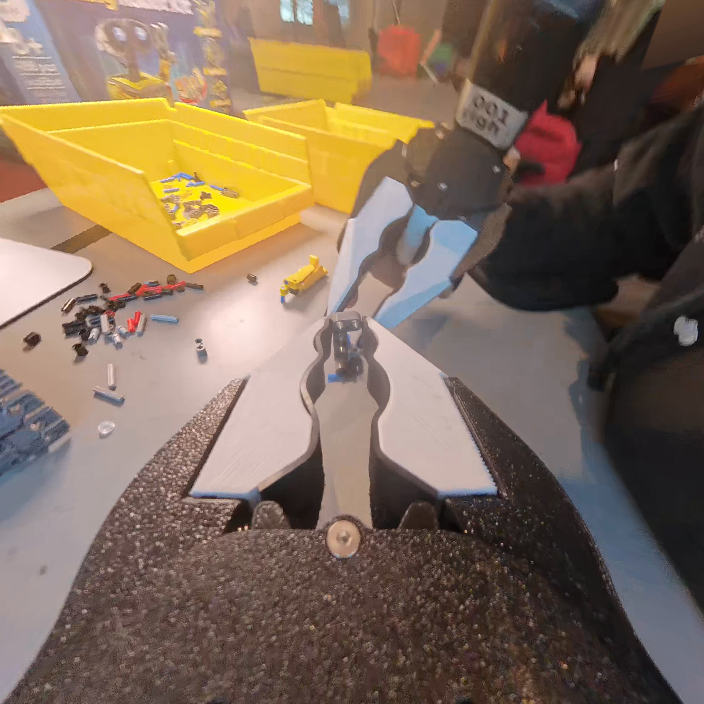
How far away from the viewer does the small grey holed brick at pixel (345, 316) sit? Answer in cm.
14.9 centimeters
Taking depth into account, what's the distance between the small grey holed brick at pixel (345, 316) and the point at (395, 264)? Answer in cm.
10.5 centimeters
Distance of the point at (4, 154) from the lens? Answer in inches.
62.7 inches
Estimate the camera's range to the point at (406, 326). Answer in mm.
296 millimeters
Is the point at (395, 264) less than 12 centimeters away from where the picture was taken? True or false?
False
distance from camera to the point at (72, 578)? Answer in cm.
14.2 centimeters
